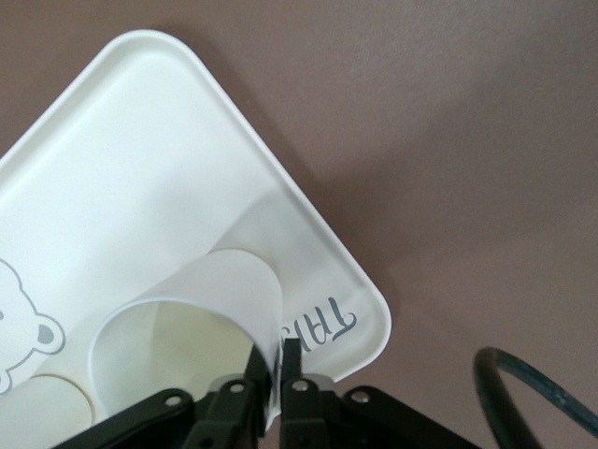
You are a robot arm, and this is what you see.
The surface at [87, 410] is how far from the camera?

Looking through the camera, the surface at [87, 410] is about 25.9 cm away.

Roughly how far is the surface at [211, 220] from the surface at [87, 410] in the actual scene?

As the crow flies, the surface at [211, 220] to the surface at [87, 410] is 17.8 cm.

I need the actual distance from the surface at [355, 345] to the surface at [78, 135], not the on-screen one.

The direct distance between the surface at [355, 345] and the surface at [78, 135] works out to 20.2 cm.

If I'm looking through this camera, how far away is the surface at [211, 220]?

The distance from the camera to the surface at [211, 220] comes out to 20.9 cm.

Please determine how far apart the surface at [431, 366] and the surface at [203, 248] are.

From the surface at [431, 366] to the surface at [203, 248] it is 15.9 cm.

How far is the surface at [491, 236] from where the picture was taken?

The distance between the lens and the surface at [491, 236] is 19.8 cm.

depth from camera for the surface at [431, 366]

Looking through the camera, the surface at [431, 366] is about 22.5 cm away.

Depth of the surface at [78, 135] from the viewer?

The range from the camera to the surface at [78, 135] is 20.2 cm.

